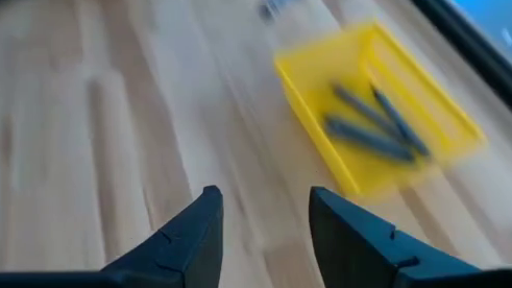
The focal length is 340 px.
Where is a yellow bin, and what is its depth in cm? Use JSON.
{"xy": [359, 58], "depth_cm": 35.2}
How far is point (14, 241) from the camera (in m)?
0.313
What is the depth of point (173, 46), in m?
0.417
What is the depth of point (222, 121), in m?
0.355
